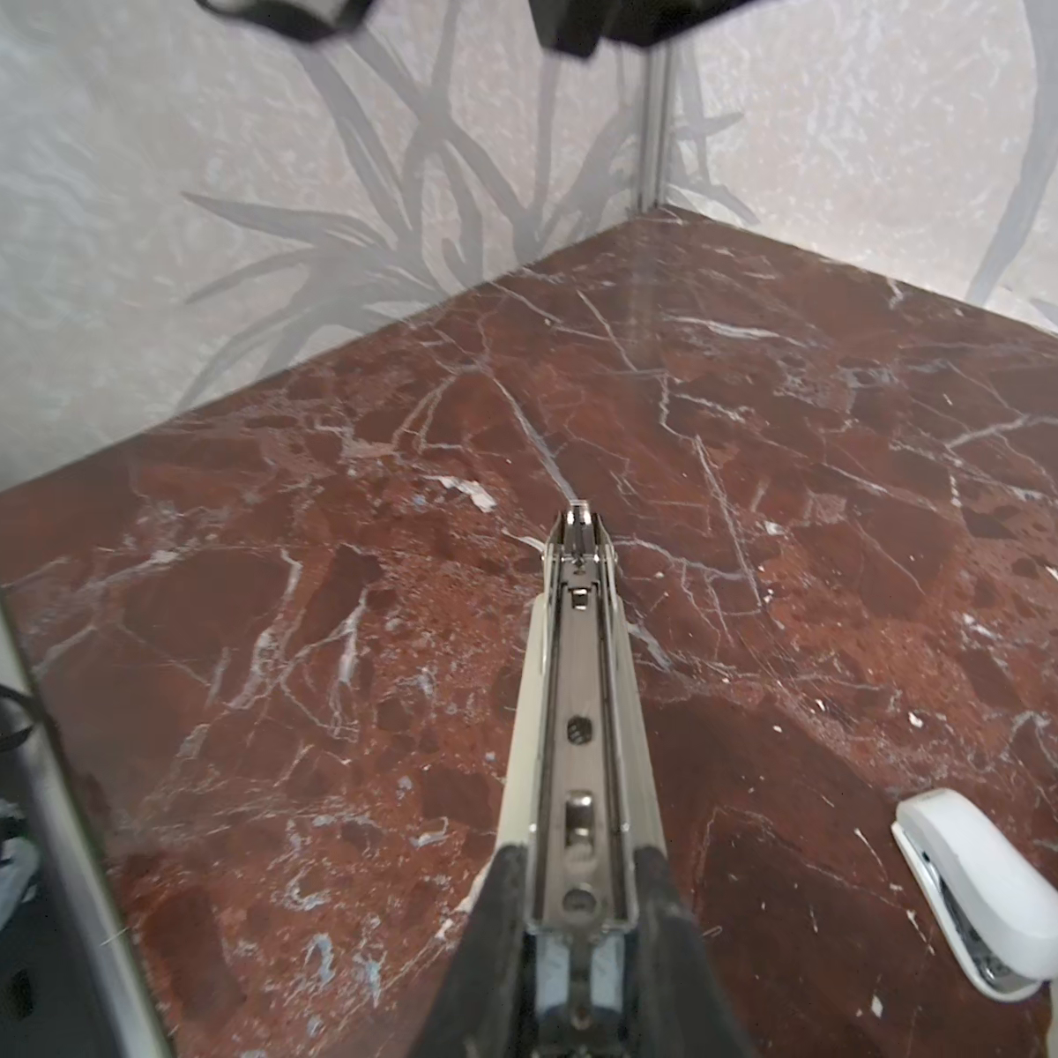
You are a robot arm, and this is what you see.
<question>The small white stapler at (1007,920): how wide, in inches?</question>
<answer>1.5 inches</answer>
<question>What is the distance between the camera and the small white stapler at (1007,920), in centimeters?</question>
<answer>19.3 centimeters</answer>
